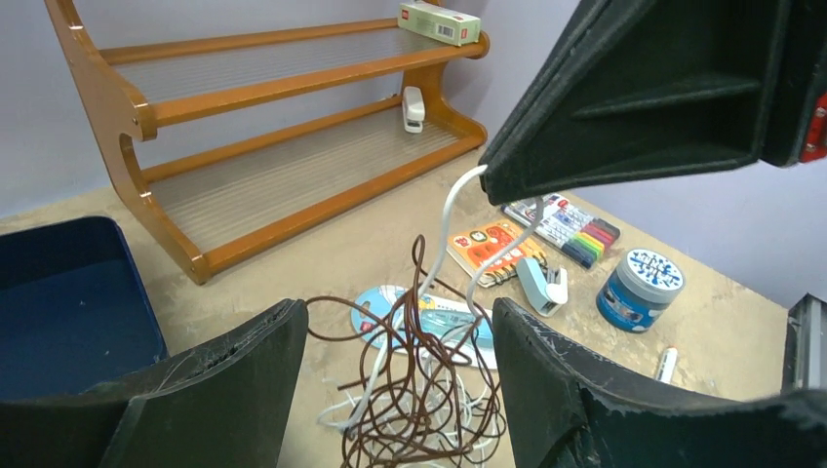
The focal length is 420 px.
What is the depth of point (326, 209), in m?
0.488
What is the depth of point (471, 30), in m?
0.591
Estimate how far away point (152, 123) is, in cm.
32.3
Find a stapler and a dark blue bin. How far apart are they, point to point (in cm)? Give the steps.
Stapler: at (546, 287), depth ≈ 44.4 cm
Dark blue bin: at (81, 336), depth ≈ 34.4 cm
Gap in the image plane ≈ 41.6 cm
Depth gap = 44.4 − 34.4 = 10.0 cm
Distance = √(gap in the image plane² + depth gap²) = √(41.6² + 10.0²) = 42.8 cm
